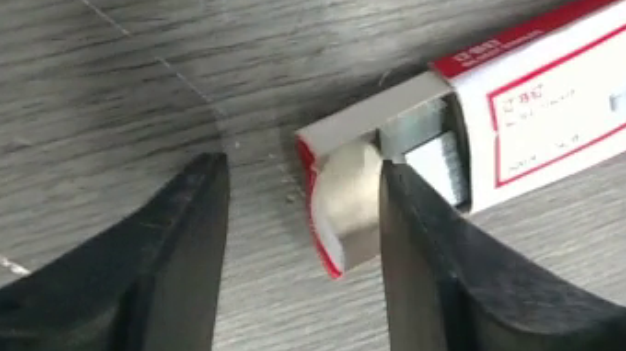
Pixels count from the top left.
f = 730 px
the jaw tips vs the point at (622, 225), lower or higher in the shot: higher
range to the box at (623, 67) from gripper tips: 76 millimeters
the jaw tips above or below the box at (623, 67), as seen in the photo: below
